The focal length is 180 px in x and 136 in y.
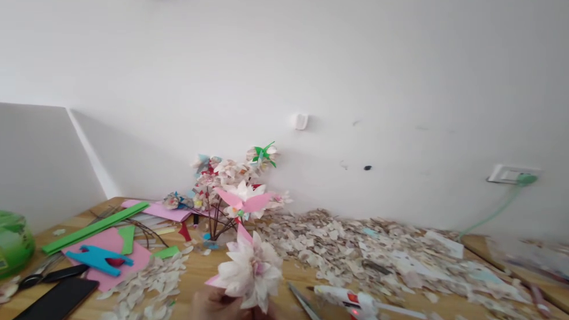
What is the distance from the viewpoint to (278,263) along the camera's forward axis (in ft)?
0.82

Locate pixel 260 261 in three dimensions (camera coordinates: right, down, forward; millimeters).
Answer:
(-31, 163, 228)

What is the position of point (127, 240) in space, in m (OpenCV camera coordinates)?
(-0.400, 0.276, 0.408)

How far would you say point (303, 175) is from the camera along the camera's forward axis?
2.092ft

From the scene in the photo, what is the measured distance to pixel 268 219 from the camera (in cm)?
63.5

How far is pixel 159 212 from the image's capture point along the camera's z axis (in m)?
0.54

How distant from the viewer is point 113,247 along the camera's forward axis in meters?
0.38

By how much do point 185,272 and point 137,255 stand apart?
0.423ft

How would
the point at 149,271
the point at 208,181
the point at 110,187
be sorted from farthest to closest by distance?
1. the point at 110,187
2. the point at 208,181
3. the point at 149,271

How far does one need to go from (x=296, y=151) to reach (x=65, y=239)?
697 millimetres

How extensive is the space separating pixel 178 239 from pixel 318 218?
0.44 meters

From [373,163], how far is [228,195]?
0.53 meters

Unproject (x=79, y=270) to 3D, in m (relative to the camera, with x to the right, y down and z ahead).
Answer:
(-0.428, 0.310, 0.318)

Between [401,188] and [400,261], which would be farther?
[401,188]

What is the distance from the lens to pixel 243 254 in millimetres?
217

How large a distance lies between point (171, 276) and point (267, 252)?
295mm

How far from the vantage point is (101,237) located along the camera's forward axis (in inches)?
15.83

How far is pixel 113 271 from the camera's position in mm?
326

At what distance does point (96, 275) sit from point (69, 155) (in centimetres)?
55.1

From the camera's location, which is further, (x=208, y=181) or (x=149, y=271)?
(x=208, y=181)

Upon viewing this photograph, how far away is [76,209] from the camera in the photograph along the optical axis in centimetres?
57.0

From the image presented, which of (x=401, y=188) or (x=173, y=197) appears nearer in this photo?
(x=173, y=197)

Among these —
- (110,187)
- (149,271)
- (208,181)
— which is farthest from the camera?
(110,187)
